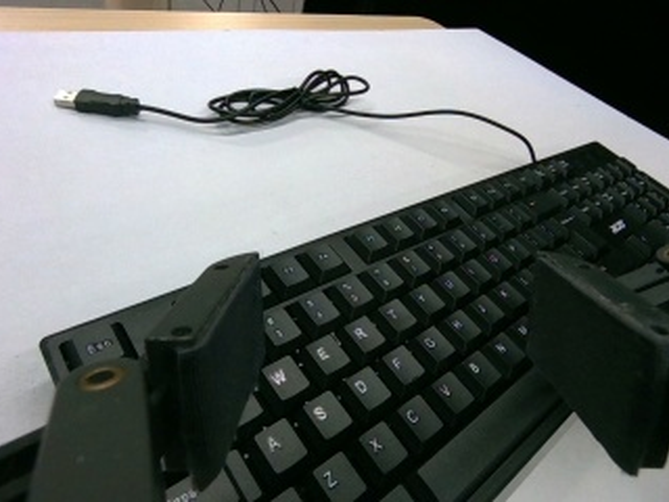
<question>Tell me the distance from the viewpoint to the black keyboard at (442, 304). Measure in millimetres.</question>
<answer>It's about 201 millimetres away.</answer>
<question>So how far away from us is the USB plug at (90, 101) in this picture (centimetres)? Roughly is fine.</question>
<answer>Somewhere near 28 centimetres.</answer>
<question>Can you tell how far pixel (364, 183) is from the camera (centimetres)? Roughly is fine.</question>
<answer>Approximately 30 centimetres.</answer>
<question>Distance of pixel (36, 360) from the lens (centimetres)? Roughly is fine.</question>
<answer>Its depth is about 17 centimetres.</answer>
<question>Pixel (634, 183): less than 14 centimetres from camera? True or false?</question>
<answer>False.</answer>
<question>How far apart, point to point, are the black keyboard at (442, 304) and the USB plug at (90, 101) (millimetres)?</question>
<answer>I'd say 236 millimetres.</answer>
